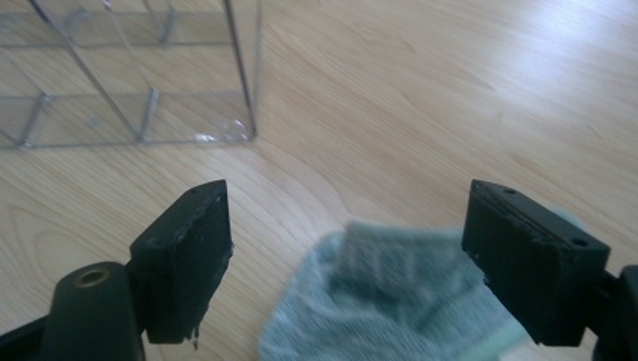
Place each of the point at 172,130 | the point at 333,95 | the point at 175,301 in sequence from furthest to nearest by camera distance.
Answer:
the point at 333,95 > the point at 172,130 > the point at 175,301

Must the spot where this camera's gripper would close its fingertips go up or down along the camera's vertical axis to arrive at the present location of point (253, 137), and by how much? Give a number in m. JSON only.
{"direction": "up", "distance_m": 0.037}

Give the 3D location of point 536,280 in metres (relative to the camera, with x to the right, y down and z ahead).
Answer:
(0.046, 0.021, 0.068)

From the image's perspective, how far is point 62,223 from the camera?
0.199 metres

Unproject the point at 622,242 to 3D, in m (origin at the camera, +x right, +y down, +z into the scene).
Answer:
(0.192, 0.040, 0.206)

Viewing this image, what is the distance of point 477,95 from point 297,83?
144 millimetres

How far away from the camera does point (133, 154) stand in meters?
0.224

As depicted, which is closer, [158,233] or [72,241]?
[158,233]

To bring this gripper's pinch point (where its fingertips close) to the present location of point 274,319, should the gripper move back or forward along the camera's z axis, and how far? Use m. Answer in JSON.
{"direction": "forward", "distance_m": 0.039}

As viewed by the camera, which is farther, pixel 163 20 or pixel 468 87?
pixel 163 20

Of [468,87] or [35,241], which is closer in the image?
[35,241]

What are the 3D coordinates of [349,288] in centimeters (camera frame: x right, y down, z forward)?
(1.5, 5.0, 15.1)

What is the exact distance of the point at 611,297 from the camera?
60mm

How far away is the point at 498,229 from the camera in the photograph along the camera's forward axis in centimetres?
8.0

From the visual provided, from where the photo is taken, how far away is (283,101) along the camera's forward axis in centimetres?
25.0

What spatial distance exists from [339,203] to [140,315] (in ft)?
0.512

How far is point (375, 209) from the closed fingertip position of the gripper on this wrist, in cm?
10.3

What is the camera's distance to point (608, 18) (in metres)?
0.310

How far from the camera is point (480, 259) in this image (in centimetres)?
8.8

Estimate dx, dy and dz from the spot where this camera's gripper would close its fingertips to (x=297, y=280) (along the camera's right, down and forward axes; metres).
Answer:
(-0.019, 0.042, 0.047)

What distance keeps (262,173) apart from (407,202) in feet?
0.320

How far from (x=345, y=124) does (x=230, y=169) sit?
0.290 feet

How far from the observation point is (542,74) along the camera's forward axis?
0.898 feet

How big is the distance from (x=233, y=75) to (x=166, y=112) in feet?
0.195

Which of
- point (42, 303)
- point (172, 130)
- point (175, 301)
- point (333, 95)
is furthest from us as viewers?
point (333, 95)

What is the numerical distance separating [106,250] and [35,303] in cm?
4.1

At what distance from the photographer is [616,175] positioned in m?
0.229
